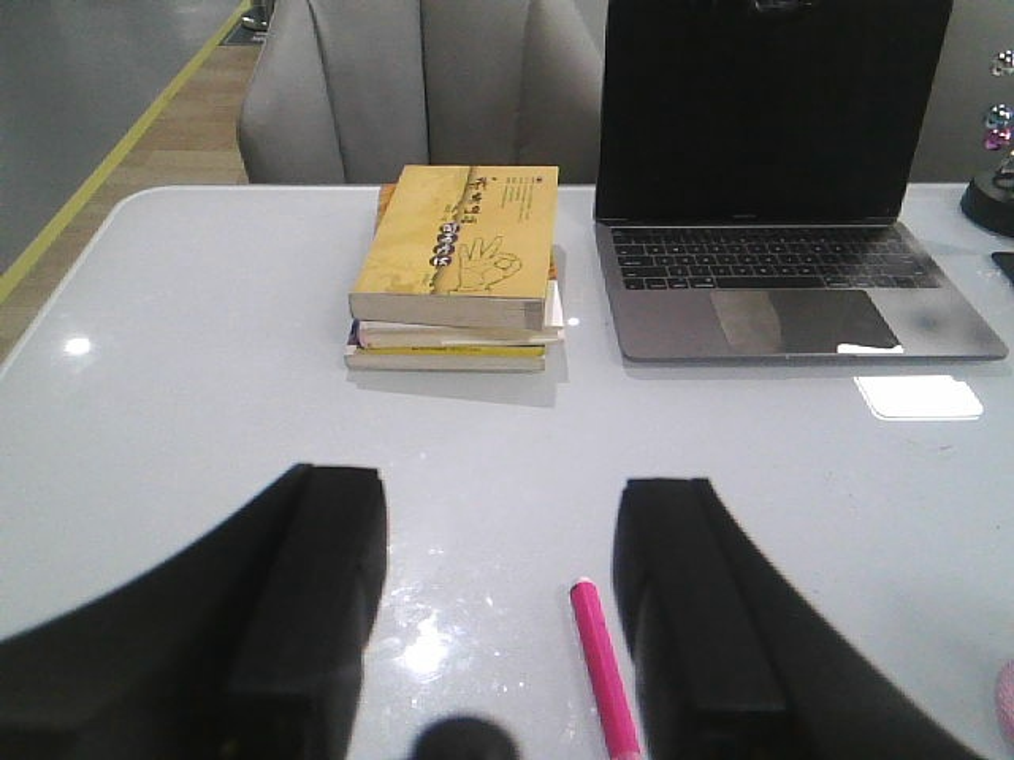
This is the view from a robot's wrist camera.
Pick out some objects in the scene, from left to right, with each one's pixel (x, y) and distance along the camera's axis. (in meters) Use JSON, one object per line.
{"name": "gray chair", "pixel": [339, 91], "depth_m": 1.018}
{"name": "yellow book", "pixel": [453, 246], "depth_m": 0.616}
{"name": "pink marker", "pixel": [618, 729], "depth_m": 0.375}
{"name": "gray laptop", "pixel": [756, 155], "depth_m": 0.737}

